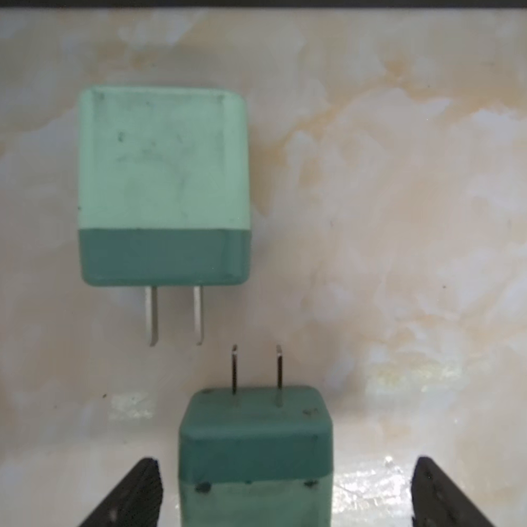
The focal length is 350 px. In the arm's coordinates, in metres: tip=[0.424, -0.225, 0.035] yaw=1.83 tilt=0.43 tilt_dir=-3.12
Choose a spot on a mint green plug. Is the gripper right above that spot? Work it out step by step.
Mint green plug: pixel (255, 490)
Spot straight below the gripper: (290, 481)
Error right in the image ≈ -0.010 m
Error up in the image ≈ -0.002 m
Image right, in the arm's axes = (cos(yaw), sin(yaw)) = (cos(1.83), sin(1.83)) = (-0.256, 0.967)
Image up, in the arm's axes = (-sin(yaw), cos(yaw)) = (-0.967, -0.256)
Move = error right × image right + error up × image up = -0.010 × (-0.256, 0.967) + (-0.002) × (-0.967, -0.256) = (0.004, -0.009) m
Goal = tip + move = (0.424, -0.225) + (0.004, -0.009) = (0.428, -0.234) m
Length of the move = √(0.004² + (-0.009)²) = 0.010 m
Lined up (within 0.02 m)? 0.010 < 0.02, so yes
